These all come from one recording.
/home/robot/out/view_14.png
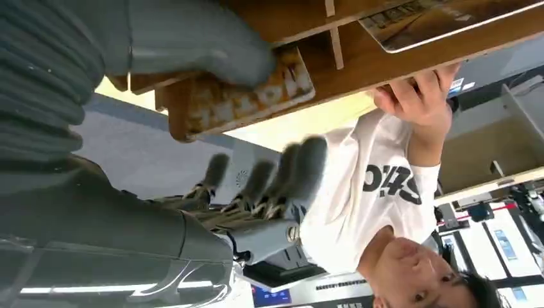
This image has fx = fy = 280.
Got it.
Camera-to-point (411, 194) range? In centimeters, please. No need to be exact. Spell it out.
Seventy centimetres.

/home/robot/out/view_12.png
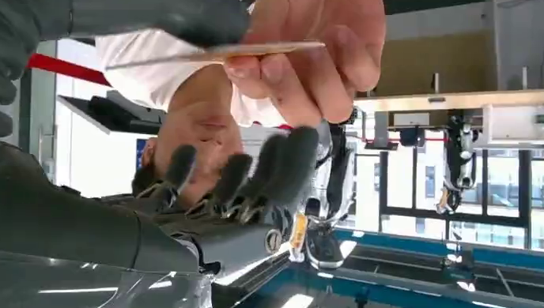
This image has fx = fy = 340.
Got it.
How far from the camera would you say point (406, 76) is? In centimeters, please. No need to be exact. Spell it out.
Two hundred fifty-six centimetres.

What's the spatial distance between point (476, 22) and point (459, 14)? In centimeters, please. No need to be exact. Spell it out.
Twelve centimetres.

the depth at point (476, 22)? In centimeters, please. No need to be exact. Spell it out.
Two hundred forty-four centimetres.

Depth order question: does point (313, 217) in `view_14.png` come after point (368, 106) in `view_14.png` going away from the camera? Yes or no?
Yes.

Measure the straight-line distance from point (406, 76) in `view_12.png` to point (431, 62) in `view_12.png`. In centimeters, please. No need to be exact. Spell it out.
Nineteen centimetres.

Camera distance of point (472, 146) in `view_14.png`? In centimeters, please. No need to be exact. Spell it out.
Two hundred forty-one centimetres.

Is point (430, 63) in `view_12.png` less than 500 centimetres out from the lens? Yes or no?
Yes.

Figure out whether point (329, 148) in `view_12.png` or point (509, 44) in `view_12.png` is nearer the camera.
Point (329, 148) in `view_12.png`.

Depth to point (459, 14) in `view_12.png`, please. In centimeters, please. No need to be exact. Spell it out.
Two hundred forty-nine centimetres.

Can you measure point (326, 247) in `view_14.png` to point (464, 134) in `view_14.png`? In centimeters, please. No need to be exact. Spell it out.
Two hundred fifty-three centimetres.

